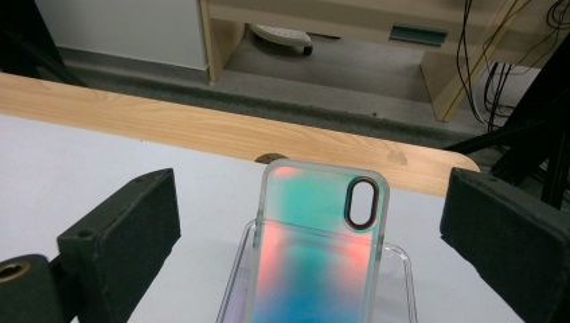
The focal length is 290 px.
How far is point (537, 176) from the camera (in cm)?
119.2
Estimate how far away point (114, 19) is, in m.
1.330
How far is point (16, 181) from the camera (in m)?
0.274
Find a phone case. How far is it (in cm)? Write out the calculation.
Pixel: (317, 250)
Endpoints: (255, 239), (380, 253)
Apparent span = √((380 − 255)² + (253 − 239)²) = 126 px
Physical span ≈ 7.4 cm
Distance from the camera = focal length × physical span ÷ apparent span = 290 × 7.4 ÷ 126 = 17.0 cm
